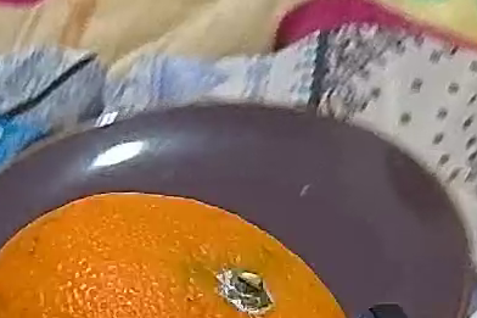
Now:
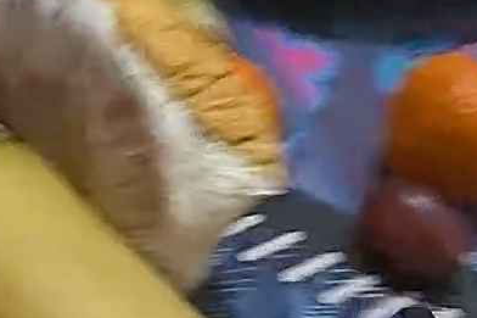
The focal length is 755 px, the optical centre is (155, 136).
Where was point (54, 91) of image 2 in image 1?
out of view
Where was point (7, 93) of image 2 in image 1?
out of view
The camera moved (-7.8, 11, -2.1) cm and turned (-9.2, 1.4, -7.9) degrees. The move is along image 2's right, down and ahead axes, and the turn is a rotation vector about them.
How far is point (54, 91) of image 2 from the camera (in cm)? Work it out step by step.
Match in image 1: out of view, so can't triangulate
Depth ≈ 16.2 cm
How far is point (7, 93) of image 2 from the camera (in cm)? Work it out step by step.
Match in image 1: out of view, so can't triangulate
Depth ≈ 18.0 cm
